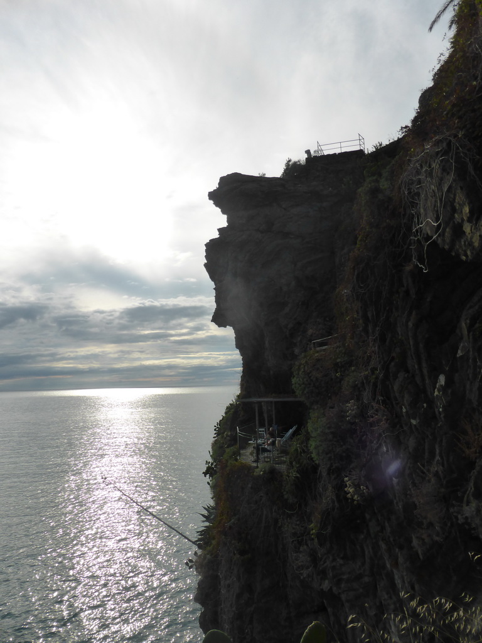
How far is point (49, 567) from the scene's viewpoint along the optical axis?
93.8 ft

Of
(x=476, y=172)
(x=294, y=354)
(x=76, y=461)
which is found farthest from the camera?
(x=76, y=461)

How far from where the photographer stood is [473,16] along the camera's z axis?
357 inches

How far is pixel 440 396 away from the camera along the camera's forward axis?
8.68 metres

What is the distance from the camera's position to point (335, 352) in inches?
593

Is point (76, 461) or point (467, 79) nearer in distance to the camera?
point (467, 79)

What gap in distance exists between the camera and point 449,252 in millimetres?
8758

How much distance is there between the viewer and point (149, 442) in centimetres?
7856

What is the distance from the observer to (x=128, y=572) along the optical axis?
28359 mm

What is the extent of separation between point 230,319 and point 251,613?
17.0 meters

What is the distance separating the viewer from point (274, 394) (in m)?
24.9

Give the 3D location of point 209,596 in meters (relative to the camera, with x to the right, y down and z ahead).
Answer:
(-1.45, 12.52, 17.64)

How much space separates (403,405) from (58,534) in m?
35.0

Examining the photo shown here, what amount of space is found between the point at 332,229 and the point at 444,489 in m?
16.9

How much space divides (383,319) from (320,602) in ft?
34.8

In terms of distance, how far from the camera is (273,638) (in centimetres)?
1421

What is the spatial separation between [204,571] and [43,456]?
57.1 metres

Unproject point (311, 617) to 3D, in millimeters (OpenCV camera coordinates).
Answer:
(2542, 10655, 13930)

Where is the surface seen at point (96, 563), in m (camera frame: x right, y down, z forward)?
(-11.03, 18.44, 29.48)

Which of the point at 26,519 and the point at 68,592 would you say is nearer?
the point at 68,592

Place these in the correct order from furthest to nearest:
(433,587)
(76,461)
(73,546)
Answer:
(76,461) → (73,546) → (433,587)

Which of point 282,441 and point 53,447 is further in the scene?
point 53,447

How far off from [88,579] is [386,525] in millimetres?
25845
